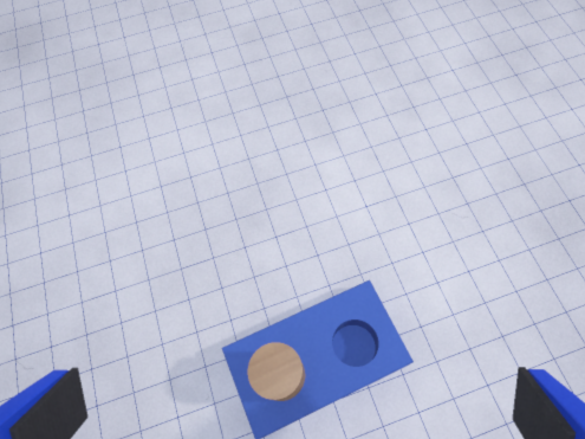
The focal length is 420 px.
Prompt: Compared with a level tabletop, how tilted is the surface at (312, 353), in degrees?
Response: 0

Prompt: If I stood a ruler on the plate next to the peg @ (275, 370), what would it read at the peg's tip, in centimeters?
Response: 2.2

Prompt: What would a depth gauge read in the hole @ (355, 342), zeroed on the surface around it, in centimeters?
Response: 1.1

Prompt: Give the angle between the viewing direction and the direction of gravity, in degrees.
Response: 25

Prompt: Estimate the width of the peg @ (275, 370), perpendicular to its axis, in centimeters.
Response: 1.7

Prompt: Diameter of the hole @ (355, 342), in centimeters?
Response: 1.7

